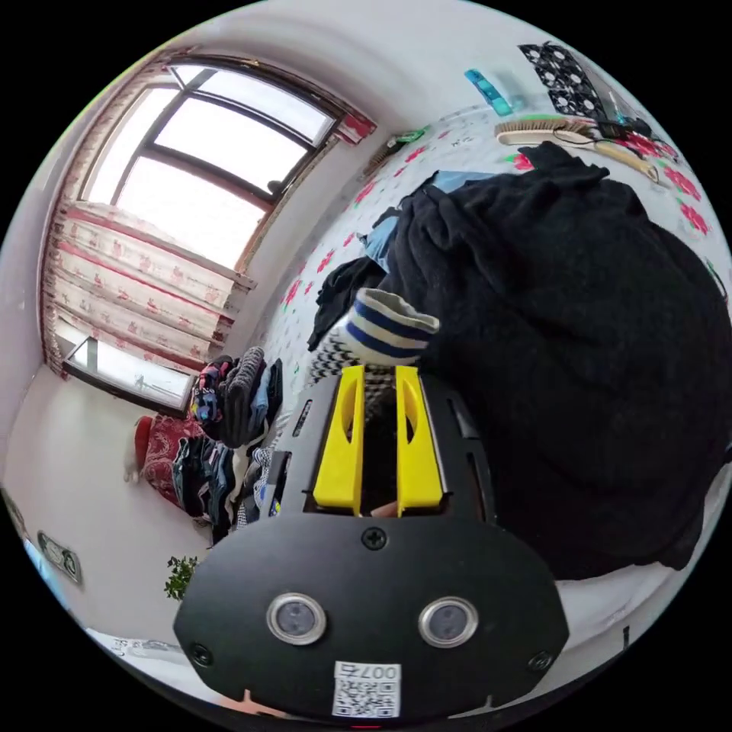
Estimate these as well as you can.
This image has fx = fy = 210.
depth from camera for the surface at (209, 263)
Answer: 45.6 inches
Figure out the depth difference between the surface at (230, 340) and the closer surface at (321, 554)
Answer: 60.5 inches
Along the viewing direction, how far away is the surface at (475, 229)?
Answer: 7.3 inches
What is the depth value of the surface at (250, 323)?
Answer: 62.2 inches
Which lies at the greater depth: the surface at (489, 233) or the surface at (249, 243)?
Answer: the surface at (249, 243)
